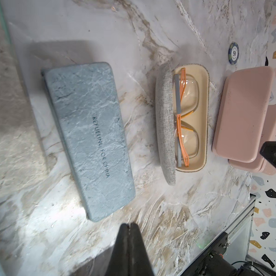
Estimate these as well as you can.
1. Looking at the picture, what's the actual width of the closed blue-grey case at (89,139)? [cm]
6.4
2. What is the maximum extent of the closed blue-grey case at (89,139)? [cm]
15.5
